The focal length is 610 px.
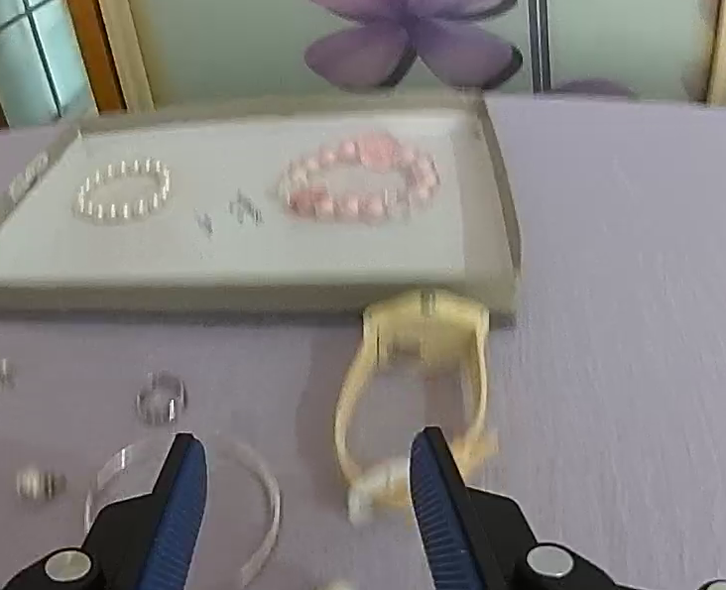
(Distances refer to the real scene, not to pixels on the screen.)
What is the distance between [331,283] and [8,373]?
0.530 feet

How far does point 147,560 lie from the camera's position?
7.9 centimetres

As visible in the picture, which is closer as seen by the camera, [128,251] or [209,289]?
[209,289]

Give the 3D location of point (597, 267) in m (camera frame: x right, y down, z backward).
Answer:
(0.116, -0.014, -0.288)

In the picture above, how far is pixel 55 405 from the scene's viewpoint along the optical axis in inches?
9.49

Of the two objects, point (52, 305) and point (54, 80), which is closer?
point (52, 305)

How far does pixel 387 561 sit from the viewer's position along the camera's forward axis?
18.6 cm

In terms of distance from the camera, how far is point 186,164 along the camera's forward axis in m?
0.387

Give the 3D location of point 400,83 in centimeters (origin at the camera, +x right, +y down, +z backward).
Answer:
(5.3, -28.1, -78.3)

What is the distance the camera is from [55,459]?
220mm

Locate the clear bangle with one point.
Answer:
[258, 522]

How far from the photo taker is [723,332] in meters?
0.249

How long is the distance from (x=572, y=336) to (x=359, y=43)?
0.607 meters

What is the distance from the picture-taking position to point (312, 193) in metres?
0.332

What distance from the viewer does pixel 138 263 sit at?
0.312 m

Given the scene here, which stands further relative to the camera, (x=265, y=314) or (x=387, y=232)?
(x=387, y=232)

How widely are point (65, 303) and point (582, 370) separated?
0.239 m

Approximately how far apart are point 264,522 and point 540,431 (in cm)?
10.6
